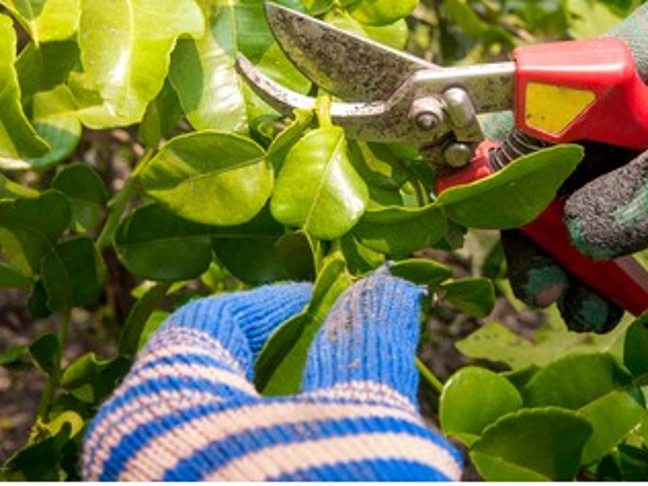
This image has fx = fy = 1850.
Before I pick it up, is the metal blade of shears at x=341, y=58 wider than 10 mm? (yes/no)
yes
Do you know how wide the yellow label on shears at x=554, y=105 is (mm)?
about 17 mm
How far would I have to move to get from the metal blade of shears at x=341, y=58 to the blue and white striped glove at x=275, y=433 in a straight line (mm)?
about 154 mm
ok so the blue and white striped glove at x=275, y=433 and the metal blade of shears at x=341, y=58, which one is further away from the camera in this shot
the metal blade of shears
